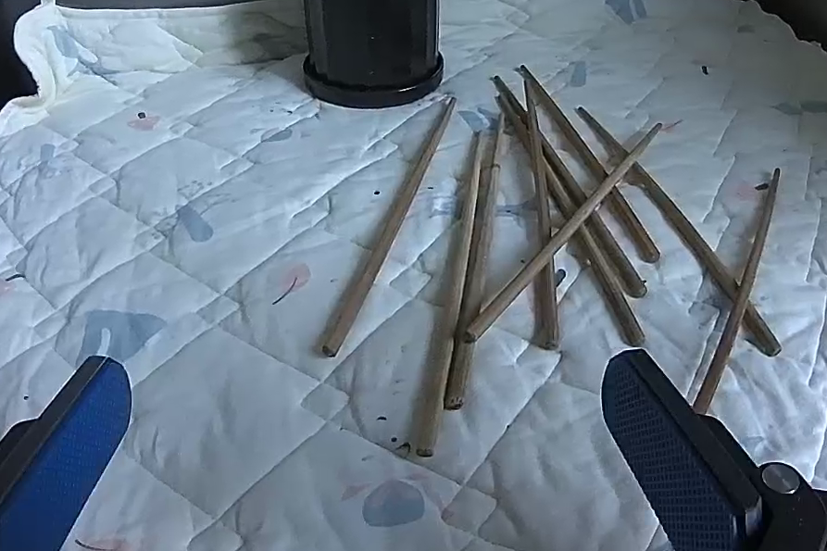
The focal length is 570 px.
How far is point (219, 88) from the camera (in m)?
0.47
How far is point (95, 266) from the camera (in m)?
0.30
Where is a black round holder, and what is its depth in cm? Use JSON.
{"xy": [370, 17], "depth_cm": 39.1}
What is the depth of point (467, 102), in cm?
42.7
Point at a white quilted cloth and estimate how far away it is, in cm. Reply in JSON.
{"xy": [225, 288], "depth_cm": 28.7}
